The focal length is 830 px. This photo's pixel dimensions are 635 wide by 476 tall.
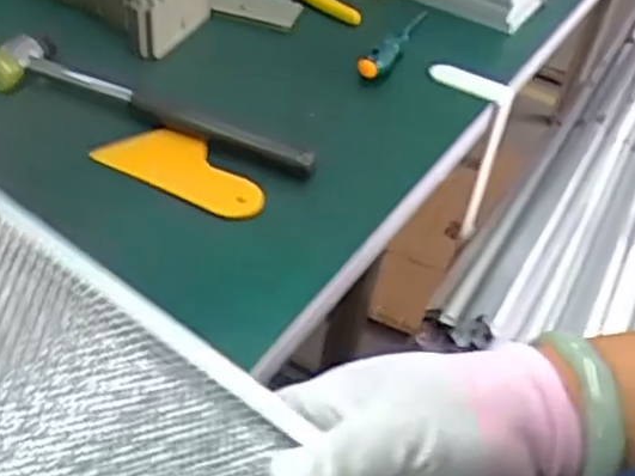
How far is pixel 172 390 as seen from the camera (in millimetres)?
340

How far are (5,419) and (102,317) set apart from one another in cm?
5.7

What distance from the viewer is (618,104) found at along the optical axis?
0.857 meters

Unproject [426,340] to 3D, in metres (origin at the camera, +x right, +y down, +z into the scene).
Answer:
(0.084, 0.080, 0.655)

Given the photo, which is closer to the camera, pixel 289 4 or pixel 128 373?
pixel 128 373

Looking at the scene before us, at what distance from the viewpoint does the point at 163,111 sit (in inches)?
20.93

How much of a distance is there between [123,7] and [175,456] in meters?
0.384

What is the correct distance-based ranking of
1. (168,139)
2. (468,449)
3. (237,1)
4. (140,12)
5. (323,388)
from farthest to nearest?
(237,1) > (140,12) > (168,139) > (323,388) > (468,449)

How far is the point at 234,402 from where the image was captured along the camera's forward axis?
33.5 centimetres

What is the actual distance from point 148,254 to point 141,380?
31.3 centimetres

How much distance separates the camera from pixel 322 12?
681 millimetres

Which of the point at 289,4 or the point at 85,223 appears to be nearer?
the point at 85,223

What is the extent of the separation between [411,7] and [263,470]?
50.6cm

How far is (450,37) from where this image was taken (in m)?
0.736

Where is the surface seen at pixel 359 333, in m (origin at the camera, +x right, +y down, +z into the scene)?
(0.067, 0.155, 1.364)

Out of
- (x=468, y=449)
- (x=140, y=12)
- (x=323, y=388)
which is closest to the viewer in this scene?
(x=468, y=449)

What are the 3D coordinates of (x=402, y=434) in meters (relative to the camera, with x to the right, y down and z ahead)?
(0.031, 0.073, 0.310)

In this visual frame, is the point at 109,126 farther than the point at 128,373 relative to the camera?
Yes

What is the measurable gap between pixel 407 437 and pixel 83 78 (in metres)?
0.359

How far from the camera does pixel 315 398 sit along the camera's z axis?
1.122 ft

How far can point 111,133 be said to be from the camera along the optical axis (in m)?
0.564

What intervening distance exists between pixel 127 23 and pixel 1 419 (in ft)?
1.211

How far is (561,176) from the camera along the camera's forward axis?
2.486 feet
